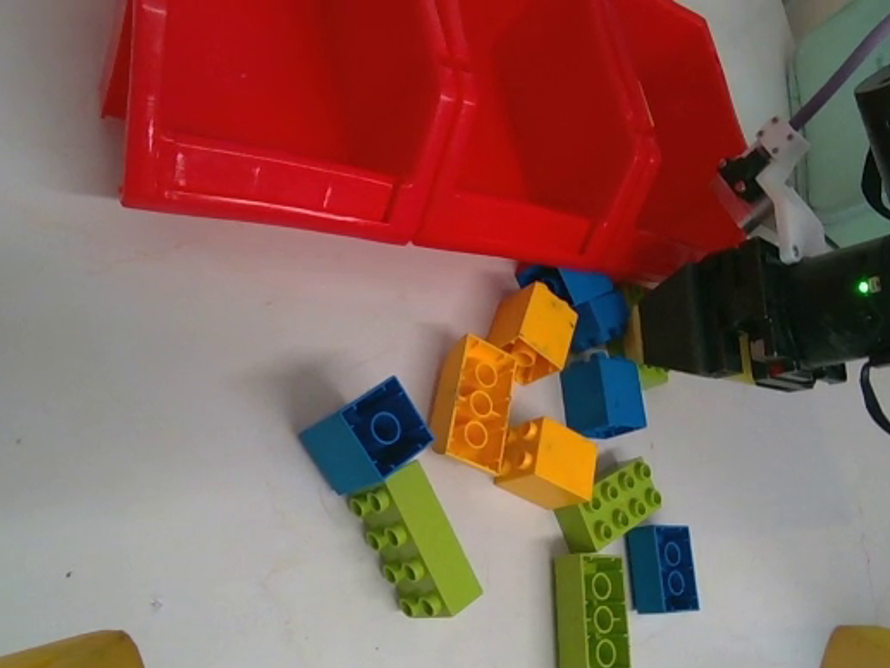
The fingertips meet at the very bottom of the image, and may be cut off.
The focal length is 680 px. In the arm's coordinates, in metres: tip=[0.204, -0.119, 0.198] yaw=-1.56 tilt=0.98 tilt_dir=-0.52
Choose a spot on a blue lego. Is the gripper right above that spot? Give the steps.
Blue lego: at (362, 443)
Going straight down, the gripper lands at: (160, 663)
Offset right in the image ~ 0.057 m
Offset up in the image ~ 0.081 m
Image right, in the arm's axes = (cos(yaw), sin(yaw)) = (cos(-1.56), sin(-1.56)) = (0.011, -1.000)
Image up, in the arm's axes = (-sin(yaw), cos(yaw)) = (1.000, 0.011)
Move = offset right * image right + offset up * image up = 0.057 * (0.011, -1.000) + 0.081 * (1.000, 0.011) = (0.082, -0.056) m
New position = tip + move = (0.204, -0.119) + (0.082, -0.056) = (0.286, -0.175) m
Length of the move = sqrt(0.082**2 + (-0.056)**2) = 0.099 m
Lined up (within 0.02 m)? 0.099 >= 0.02, so no
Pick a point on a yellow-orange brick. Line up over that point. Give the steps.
Yellow-orange brick: at (550, 460)
Going straight down, the gripper lands at: (160, 663)
Offset right in the image ~ 0.156 m
Offset up in the image ~ 0.090 m
Image right, in the arm's axes = (cos(yaw), sin(yaw)) = (cos(-1.56), sin(-1.56)) = (0.011, -1.000)
Image up, in the arm's axes = (-sin(yaw), cos(yaw)) = (1.000, 0.011)
Move = offset right * image right + offset up * image up = 0.156 * (0.011, -1.000) + 0.090 * (1.000, 0.011) = (0.092, -0.155) m
New position = tip + move = (0.204, -0.119) + (0.092, -0.155) = (0.296, -0.274) m
Length of the move = sqrt(0.092**2 + (-0.155)**2) = 0.180 m
Lined up before moving (within 0.02 m)? 0.180 >= 0.02, so no
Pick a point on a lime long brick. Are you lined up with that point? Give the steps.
Lime long brick: at (408, 529)
Going straight down, the gripper lands at: (160, 663)
Offset right in the image ~ 0.080 m
Offset up in the image ~ 0.050 m
Image right, in the arm's axes = (cos(yaw), sin(yaw)) = (cos(-1.56), sin(-1.56)) = (0.011, -1.000)
Image up, in the arm's axes = (-sin(yaw), cos(yaw)) = (1.000, 0.011)
Move = offset right * image right + offset up * image up = 0.080 * (0.011, -1.000) + 0.050 * (1.000, 0.011) = (0.051, -0.079) m
New position = tip + move = (0.204, -0.119) + (0.051, -0.079) = (0.255, -0.198) m
Length of the move = sqrt(0.051**2 + (-0.079)**2) = 0.094 m
Lined up (within 0.02 m)? 0.094 >= 0.02, so no
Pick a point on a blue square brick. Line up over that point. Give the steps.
Blue square brick: at (603, 400)
Going straight down, the gripper lands at: (160, 663)
Offset right in the image ~ 0.197 m
Offset up in the image ~ 0.130 m
Image right, in the arm's axes = (cos(yaw), sin(yaw)) = (cos(-1.56), sin(-1.56)) = (0.011, -1.000)
Image up, in the arm's axes = (-sin(yaw), cos(yaw)) = (1.000, 0.011)
Move = offset right * image right + offset up * image up = 0.197 * (0.011, -1.000) + 0.130 * (1.000, 0.011) = (0.132, -0.196) m
New position = tip + move = (0.204, -0.119) + (0.132, -0.196) = (0.336, -0.315) m
Length of the move = sqrt(0.132**2 + (-0.196)**2) = 0.236 m
Lined up before moving (within 0.02 m)? 0.236 >= 0.02, so no
